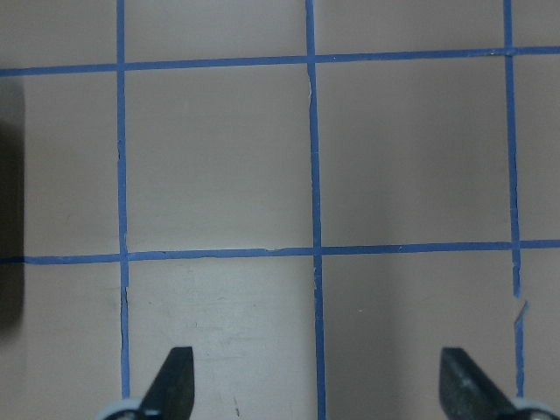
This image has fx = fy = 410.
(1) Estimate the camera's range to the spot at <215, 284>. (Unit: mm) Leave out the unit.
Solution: 502
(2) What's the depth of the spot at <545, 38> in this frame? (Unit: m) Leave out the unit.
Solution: 0.499
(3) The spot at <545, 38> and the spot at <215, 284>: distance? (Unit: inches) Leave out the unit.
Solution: 20.0
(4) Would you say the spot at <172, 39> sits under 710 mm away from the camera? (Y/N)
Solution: Y
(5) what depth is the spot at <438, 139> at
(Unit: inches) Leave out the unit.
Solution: 19.7
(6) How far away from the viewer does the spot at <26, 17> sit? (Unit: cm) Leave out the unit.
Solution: 51.8
